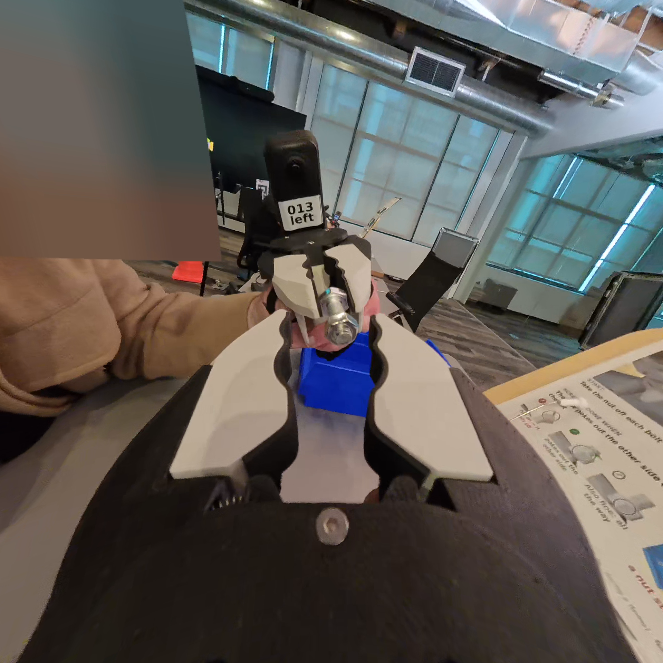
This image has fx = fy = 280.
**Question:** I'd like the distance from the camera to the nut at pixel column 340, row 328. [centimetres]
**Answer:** 14.5 centimetres.

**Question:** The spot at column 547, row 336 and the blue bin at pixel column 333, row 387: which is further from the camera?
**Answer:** I think the spot at column 547, row 336.

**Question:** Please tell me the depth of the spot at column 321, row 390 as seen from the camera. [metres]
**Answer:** The camera is 0.470 metres from the spot at column 321, row 390.

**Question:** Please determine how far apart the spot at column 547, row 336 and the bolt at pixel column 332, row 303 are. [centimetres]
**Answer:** 600.9 centimetres or so.

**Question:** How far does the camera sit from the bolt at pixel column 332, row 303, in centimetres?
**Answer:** Somewhere near 16.1 centimetres.

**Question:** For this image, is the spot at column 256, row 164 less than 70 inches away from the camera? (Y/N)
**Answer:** N.

